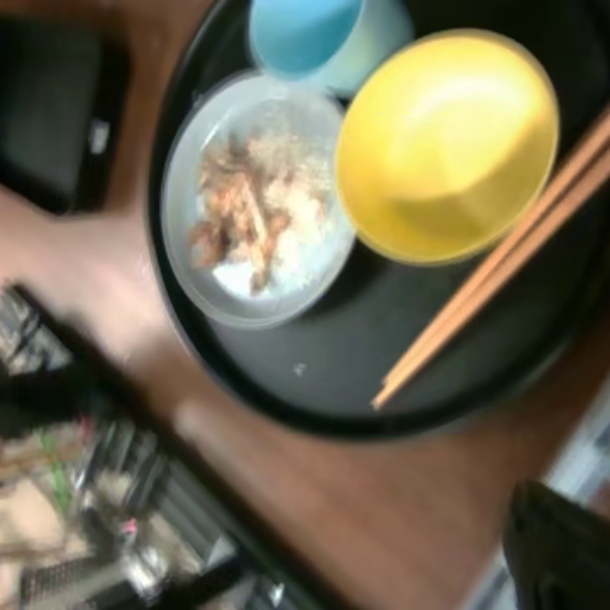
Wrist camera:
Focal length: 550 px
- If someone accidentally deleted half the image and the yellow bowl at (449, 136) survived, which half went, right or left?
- Left.
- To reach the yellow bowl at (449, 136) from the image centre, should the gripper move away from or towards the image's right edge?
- Towards.
